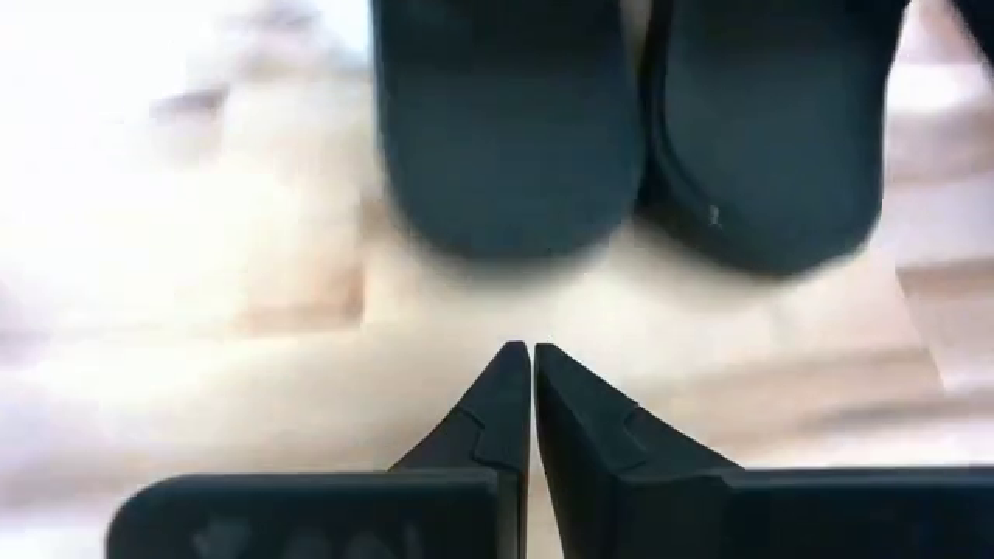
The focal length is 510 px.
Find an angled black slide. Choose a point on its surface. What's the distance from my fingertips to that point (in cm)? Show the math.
Where the fingertips would meet: pixel (542, 367), depth ~ 10.9 cm
Angled black slide: pixel (508, 92), depth ~ 15.7 cm
Forward = object depth - fingertip depth = 15.7 - 10.9 = 4.8 cm
Right of the fingertips ~ -0.6 cm
Down from the fingertips ~ -7.7 cm
Straight-line distance = sqrt(forward**2 + right**2 + down**2) = sqrt(4.8**2 + (-0.6)**2 + (-7.7)**2) = 9.1 cm
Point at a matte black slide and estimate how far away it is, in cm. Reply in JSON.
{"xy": [768, 69], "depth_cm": 16.7}
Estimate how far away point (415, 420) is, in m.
0.147
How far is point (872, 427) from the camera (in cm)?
15.7
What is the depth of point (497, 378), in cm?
8.5
